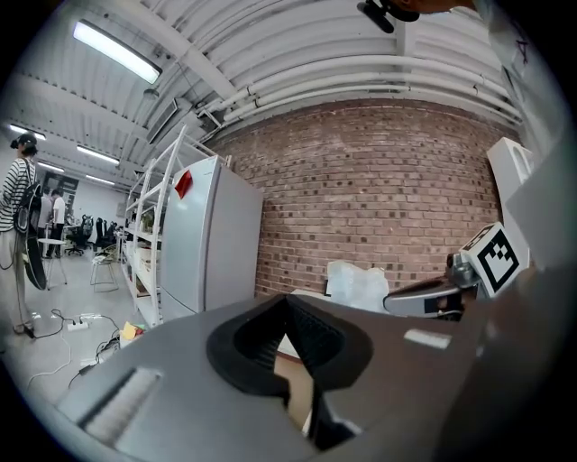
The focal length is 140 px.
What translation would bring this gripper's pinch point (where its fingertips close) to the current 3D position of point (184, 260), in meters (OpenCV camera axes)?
(-0.549, 0.122, 0.512)

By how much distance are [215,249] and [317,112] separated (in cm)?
156.6

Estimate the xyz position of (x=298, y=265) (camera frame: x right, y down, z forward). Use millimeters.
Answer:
(105, 289, 1006)

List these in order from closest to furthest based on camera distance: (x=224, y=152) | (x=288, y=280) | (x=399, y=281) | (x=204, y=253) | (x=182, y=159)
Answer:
(x=204, y=253) < (x=399, y=281) < (x=288, y=280) < (x=182, y=159) < (x=224, y=152)

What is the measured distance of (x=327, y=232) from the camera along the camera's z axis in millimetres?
957

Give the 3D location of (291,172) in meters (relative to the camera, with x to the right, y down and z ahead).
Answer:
(0.058, -0.486, 1.146)

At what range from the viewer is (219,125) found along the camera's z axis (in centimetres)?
143.9

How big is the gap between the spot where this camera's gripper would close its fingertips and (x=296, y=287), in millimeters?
971

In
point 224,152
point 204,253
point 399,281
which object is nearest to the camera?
point 204,253

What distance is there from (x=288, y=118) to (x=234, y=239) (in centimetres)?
140.4

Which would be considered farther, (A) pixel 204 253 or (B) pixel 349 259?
(B) pixel 349 259

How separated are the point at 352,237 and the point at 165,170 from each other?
227.3cm

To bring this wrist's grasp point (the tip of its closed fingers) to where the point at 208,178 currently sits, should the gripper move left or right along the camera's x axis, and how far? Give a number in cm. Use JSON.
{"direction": "left", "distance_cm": 40.6}

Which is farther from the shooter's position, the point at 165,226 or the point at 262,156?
the point at 262,156

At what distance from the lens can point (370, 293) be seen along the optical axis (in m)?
0.168

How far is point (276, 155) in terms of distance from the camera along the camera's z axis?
1.243m

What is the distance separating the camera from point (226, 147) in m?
1.604

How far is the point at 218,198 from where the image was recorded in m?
0.688

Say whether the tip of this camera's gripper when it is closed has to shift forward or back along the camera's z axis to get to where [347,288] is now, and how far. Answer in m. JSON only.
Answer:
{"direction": "forward", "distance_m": 0.057}

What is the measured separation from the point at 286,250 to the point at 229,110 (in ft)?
5.991

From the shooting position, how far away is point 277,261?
1081mm

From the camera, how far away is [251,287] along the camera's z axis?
100.8 cm

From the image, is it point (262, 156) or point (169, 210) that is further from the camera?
point (262, 156)

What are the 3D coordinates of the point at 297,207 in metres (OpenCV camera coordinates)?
(0.103, -0.167, 1.077)

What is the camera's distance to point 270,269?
3.599 ft

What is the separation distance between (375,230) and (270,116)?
5.518 ft

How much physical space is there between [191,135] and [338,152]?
7.073 ft
